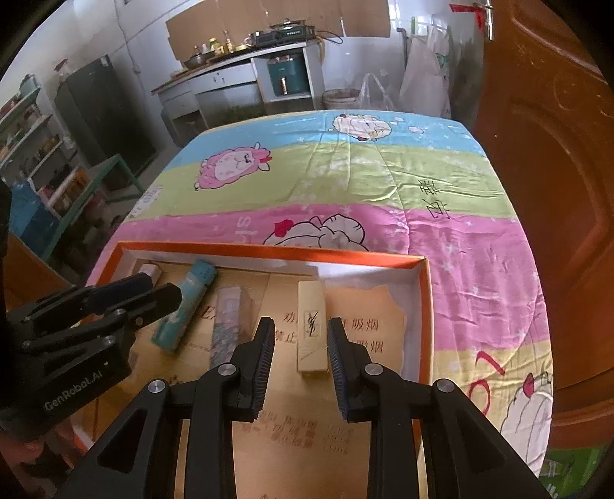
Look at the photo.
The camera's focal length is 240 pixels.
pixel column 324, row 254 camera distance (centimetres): 15.3
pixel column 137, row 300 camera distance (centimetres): 11.1
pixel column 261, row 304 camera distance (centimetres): 17.1
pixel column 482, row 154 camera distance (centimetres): 24.1
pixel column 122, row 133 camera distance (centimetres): 164.1
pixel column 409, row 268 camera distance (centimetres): 14.1
